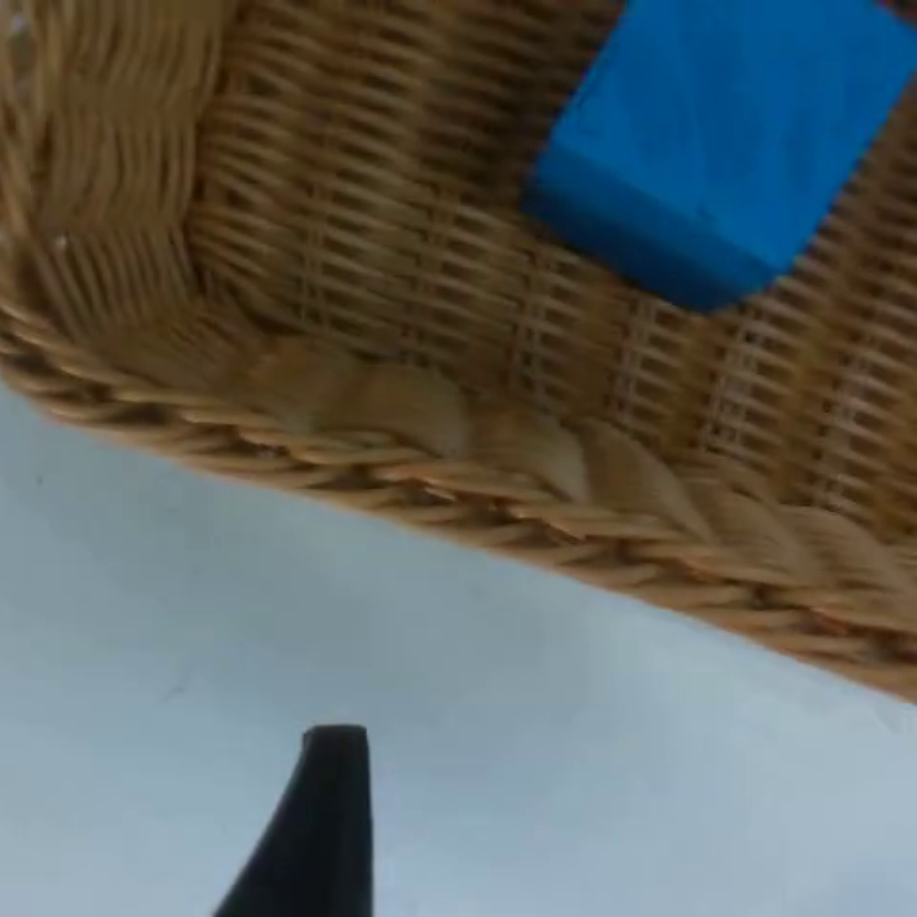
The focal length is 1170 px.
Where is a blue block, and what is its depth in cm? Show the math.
Position in the image: (719, 146)
Edges: (600, 50), (839, 190)
Size in pixels = √((839 − 600)² + (190 − 50)²) = 277 px
Real size ≈ 5.0 cm
Depth = focal length × real size / size in pixels = 1170 × 5.0 / 277 = 21.1 cm
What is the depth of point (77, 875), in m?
0.289
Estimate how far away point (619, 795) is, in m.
0.282
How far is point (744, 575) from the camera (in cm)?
22.3
